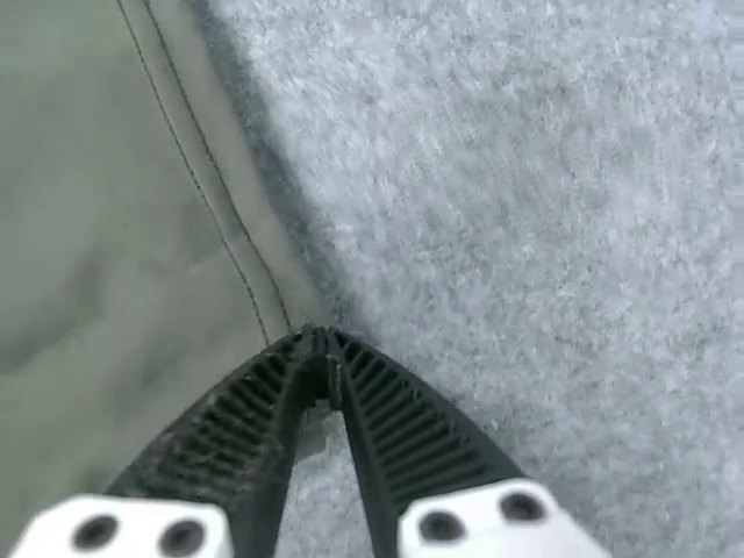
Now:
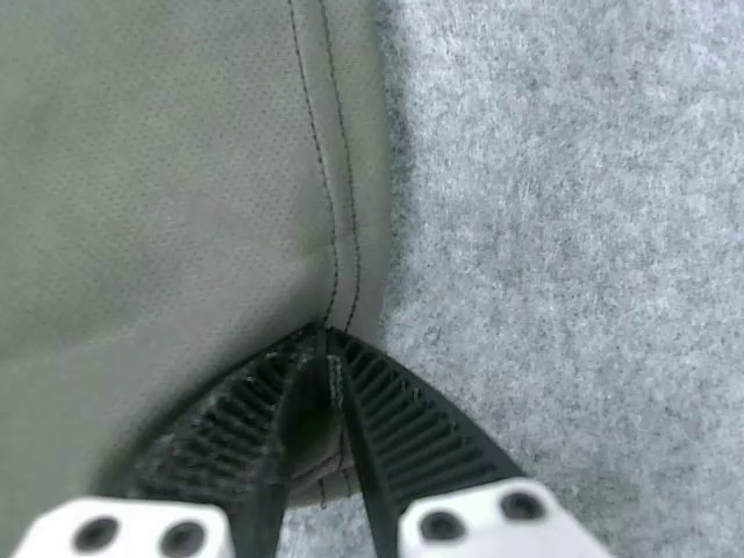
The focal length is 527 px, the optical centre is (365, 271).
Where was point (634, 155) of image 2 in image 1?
[467, 136]
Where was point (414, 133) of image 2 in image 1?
[281, 156]
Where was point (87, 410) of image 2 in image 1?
[40, 434]
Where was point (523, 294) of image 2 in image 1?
[404, 265]
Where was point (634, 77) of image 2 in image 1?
[451, 77]
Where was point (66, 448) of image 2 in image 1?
[27, 470]
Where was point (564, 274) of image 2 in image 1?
[435, 242]
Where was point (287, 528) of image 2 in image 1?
hidden
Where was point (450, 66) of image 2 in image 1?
[299, 100]
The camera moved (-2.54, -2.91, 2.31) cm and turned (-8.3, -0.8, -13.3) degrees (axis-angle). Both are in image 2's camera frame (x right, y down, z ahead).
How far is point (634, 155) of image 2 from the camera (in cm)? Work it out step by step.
Match in image 1: (467, 136)
Lens distortion: small
Without the rotation = (467, 136) rotated by (8.3, 0.8, 13.3) degrees = (518, 81)
Disparity in x = 518 - 634 = -116 px
Pixels from centre = 518 - 365 = 153 px
Depth = (focal length * move right - pixels from centre * move ahead) / disparity = (527 * (-2.54) - 153 * 2.31) / (-116) = (-1338.58 - 353.43) / (-116) = -1692.01 / (-116) = 14.6 cm
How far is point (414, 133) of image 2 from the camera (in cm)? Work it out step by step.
Match in image 1: (281, 156)
Lens distortion: small
Without the rotation = (281, 156) rotated by (8.3, 0.8, 13.3) degrees = (324, 57)
Disparity in x = 324 - 414 = -90 px
Pixels from centre = 324 - 365 = -41 px
Depth = (focal length * move right - pixels from centre * move ahead) / disparity = (527 * (-2.54) - (-41) * 2.31) / (-90) = (-1338.58 - (-94.71)) / (-90) = -1243.87 / (-90) = 13.8 cm
